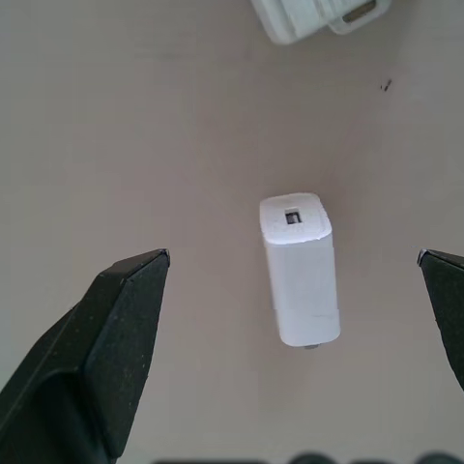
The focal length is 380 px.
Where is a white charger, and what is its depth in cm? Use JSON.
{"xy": [295, 226], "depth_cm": 13.3}
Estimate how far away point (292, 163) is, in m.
0.152
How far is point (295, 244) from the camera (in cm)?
12.8
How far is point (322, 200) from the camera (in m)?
0.160
